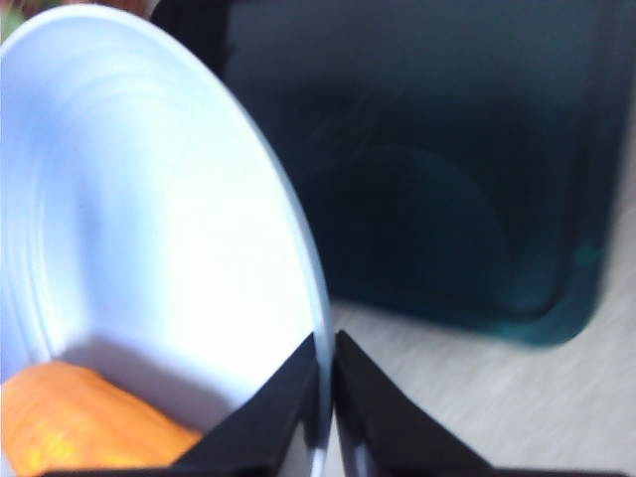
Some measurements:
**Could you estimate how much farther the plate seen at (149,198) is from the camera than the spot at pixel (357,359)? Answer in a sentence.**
Behind the spot at pixel (357,359), at a greater camera distance, sits the plate seen at (149,198), by 6.7 centimetres.

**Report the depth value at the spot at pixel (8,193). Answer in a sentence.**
The range from the camera to the spot at pixel (8,193) is 19.7 centimetres.

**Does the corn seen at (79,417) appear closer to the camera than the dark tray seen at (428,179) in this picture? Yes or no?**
Yes

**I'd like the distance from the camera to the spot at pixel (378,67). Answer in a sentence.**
In camera coordinates, the spot at pixel (378,67) has a depth of 20.9 centimetres.

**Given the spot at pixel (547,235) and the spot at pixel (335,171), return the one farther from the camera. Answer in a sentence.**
Between the spot at pixel (335,171) and the spot at pixel (547,235), the one that lies farther from the camera is the spot at pixel (335,171).

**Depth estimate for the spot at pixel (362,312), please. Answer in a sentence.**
The z-distance from the camera to the spot at pixel (362,312) is 21.7 centimetres.

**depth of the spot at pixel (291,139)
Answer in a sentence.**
Relative to the camera, the spot at pixel (291,139) sits at a depth of 23.5 centimetres.

